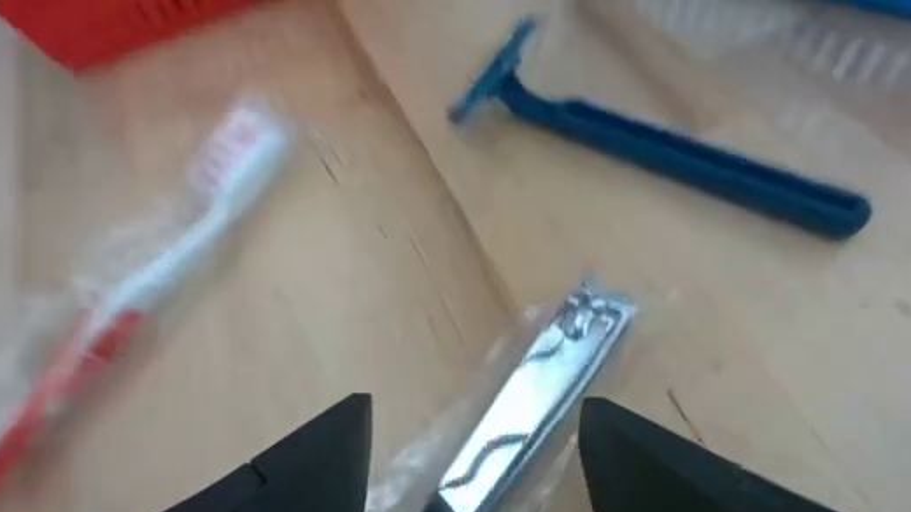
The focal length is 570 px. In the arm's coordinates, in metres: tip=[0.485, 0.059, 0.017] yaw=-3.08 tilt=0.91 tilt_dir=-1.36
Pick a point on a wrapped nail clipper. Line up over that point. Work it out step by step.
Wrapped nail clipper: at (512, 430)
Spot straight below the gripper: (500, 447)
Offset right in the image ≈ 0.003 m
Offset up in the image ≈ 0.004 m
Image right, in the arm's axes = (cos(yaw), sin(yaw)) = (cos(-3.08), sin(-3.08)) = (-0.998, -0.062)
Image up, in the arm's axes = (-sin(yaw), cos(yaw)) = (0.062, -0.998)
Move = offset right · image right + offset up · image up = 0.003 · (-0.998, -0.062) + 0.004 · (0.062, -0.998) = (-0.003, -0.004) m
New position = tip + move = (0.485, 0.059) + (-0.003, -0.004) = (0.482, 0.055) m
Distance to move = √((-0.003)² + (-0.004)²) = 0.005 m
Lined up before the move (within 0.02 m)? 0.005 < 0.02, so yes
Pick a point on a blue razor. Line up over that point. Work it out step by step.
Blue razor: at (668, 149)
Spot straight below the gripper: (500, 447)
Offset right in the image ≈ 0.051 m
Offset up in the image ≈ 0.080 m
Image right, in the arm's axes = (cos(yaw), sin(yaw)) = (cos(-3.08), sin(-3.08)) = (-0.998, -0.062)
Image up, in the arm's axes = (-sin(yaw), cos(yaw)) = (0.062, -0.998)
Move = offset right · image right + offset up · image up = 0.051 · (-0.998, -0.062) + 0.080 · (0.062, -0.998) = (-0.046, -0.083) m
New position = tip + move = (0.485, 0.059) + (-0.046, -0.083) = (0.439, -0.024) m
Distance to move = √((-0.046)² + (-0.083)²) = 0.095 m
Lined up before the move (within 0.02 m)? 0.095 ≥ 0.02, so no
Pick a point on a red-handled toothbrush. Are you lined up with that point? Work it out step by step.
Red-handled toothbrush: at (123, 300)
Spot straight below the gripper: (500, 447)
Offset right in the image ≈ -0.103 m
Offset up in the image ≈ 0.045 m
Image right, in the arm's axes = (cos(yaw), sin(yaw)) = (cos(-3.08), sin(-3.08)) = (-0.998, -0.062)
Image up, in the arm's axes = (-sin(yaw), cos(yaw)) = (0.062, -0.998)
Move = offset right · image right + offset up · image up = -0.103 · (-0.998, -0.062) + 0.045 · (0.062, -0.998) = (0.106, -0.039) m
New position = tip + move = (0.485, 0.059) + (0.106, -0.039) = (0.591, 0.020) m
Distance to move = √(0.106² + (-0.039)²) = 0.113 m
Lined up (within 0.02 m)? 0.113 ≥ 0.02, so no
